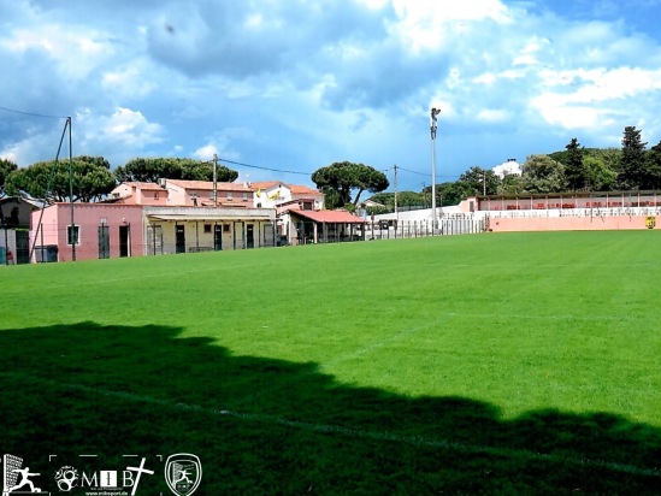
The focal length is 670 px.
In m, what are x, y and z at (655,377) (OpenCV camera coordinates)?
(3.28, 1.30, 6.73)

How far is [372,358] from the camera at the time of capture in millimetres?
7932

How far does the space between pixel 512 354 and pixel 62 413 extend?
500cm

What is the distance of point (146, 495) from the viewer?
4191 millimetres

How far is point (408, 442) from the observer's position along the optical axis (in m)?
4.96

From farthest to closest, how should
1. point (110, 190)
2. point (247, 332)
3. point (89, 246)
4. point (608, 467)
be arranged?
point (110, 190)
point (89, 246)
point (247, 332)
point (608, 467)

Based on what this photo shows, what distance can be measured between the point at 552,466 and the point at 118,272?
21.5 metres

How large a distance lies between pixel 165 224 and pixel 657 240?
35022mm

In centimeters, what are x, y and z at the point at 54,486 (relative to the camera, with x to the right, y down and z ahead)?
(-177, 153, 430)

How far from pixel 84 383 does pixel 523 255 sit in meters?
23.9

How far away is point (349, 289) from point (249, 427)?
1060 cm

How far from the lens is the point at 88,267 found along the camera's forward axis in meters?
27.7

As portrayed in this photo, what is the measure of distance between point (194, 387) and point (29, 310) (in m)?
7.84

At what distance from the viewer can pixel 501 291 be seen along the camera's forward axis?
14615mm

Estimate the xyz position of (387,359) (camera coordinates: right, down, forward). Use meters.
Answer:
(0.66, 1.31, 7.85)

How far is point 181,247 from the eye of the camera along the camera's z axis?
5244cm

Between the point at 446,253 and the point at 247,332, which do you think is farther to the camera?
the point at 446,253

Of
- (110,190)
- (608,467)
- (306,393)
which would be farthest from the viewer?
(110,190)

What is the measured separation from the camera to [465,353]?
8097 mm

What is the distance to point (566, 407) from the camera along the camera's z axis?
577 cm

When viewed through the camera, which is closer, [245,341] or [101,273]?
[245,341]

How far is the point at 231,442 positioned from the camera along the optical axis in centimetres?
500

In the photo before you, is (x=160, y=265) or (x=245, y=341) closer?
(x=245, y=341)
